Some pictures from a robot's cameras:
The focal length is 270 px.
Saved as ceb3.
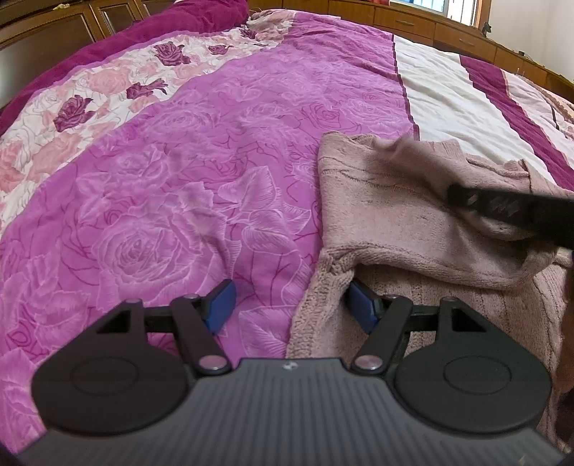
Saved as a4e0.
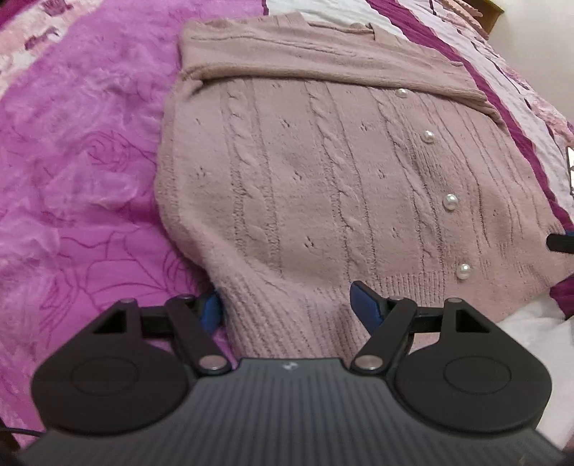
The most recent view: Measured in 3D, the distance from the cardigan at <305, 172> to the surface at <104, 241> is 14.8 centimetres.
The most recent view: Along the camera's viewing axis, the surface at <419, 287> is 18.5 centimetres out.
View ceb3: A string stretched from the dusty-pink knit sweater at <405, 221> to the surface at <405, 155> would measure 6.3 centimetres.
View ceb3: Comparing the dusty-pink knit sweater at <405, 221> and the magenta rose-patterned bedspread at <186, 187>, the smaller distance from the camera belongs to the dusty-pink knit sweater.
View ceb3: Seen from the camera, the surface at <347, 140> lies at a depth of 26.9 centimetres.
